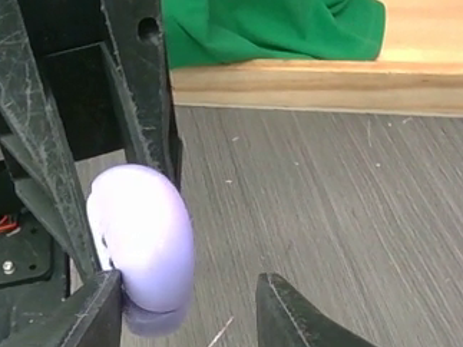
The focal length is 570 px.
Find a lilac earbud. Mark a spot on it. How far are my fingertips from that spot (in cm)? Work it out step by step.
Where the fingertips would meet: at (189, 283), depth ≈ 14.9 cm
Lilac earbud: at (136, 210), depth ≈ 14.6 cm
Forward = object depth − fingertip depth = 14.6 − 14.9 = -0.3 cm
Right of the fingertips ≈ -1.3 cm
Down from the fingertips ≈ -1.9 cm
Straight-line distance = √(forward² + right² + down²) = √((-0.3)² + (-1.3)² + (-1.9)²) = 2.3 cm
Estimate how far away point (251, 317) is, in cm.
43.1
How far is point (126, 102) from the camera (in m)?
0.182
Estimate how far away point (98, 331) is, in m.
0.114
